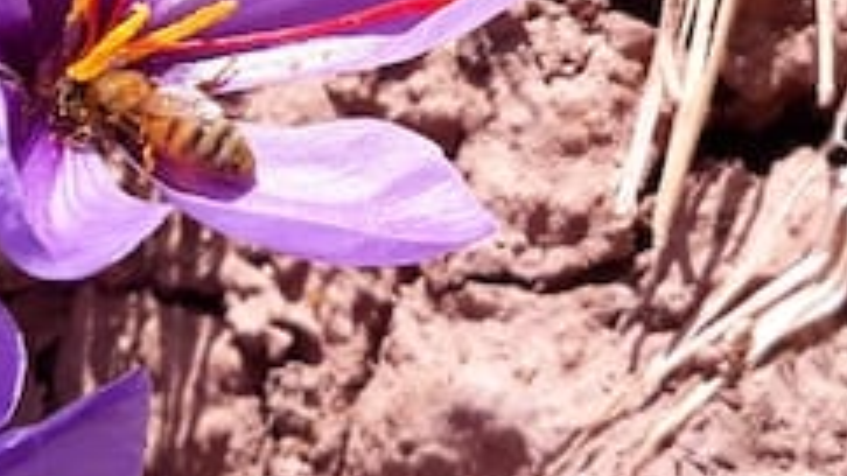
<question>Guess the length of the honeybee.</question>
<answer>approximately 0.5 inches</answer>
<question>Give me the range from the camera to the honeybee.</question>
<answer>approximately 7.4 inches</answer>
